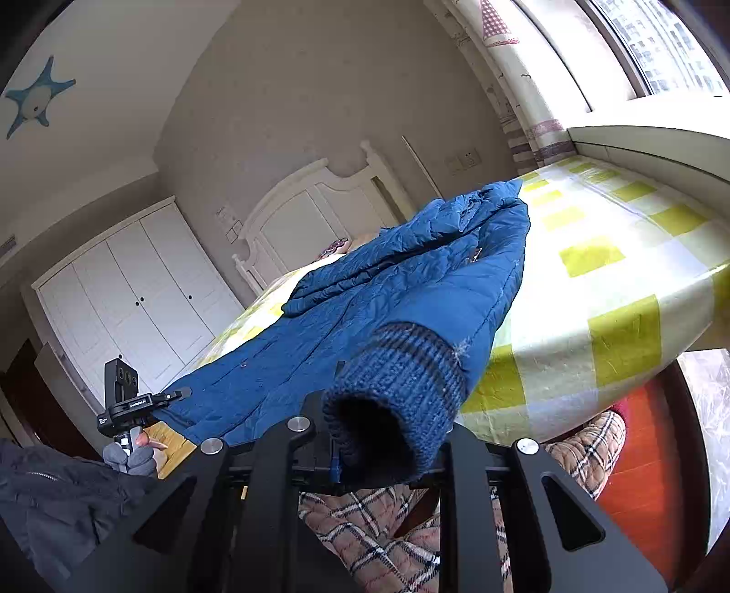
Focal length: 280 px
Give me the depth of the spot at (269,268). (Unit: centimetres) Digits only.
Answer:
205.8
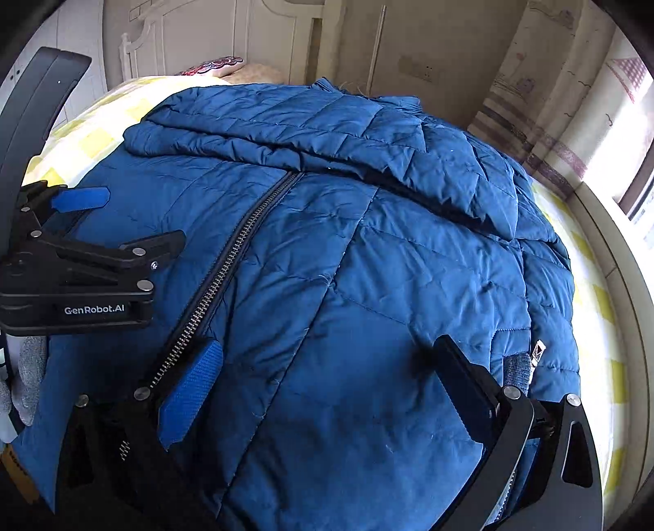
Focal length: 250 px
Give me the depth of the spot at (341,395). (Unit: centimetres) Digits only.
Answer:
9.4
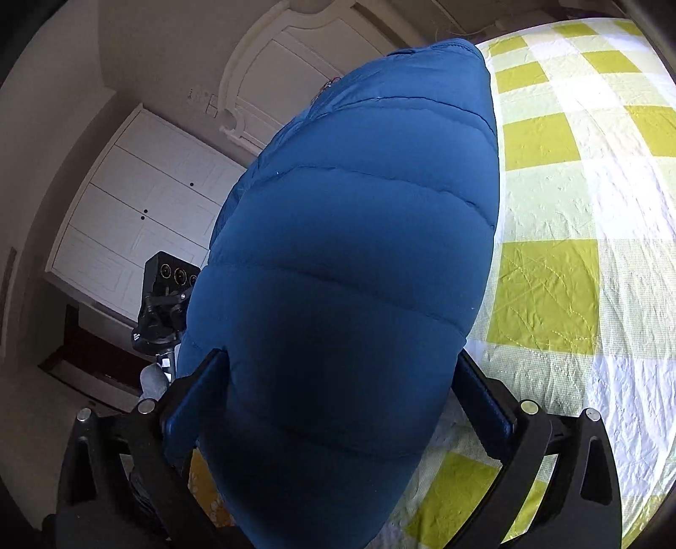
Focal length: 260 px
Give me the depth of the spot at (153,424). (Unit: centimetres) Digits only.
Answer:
5.5
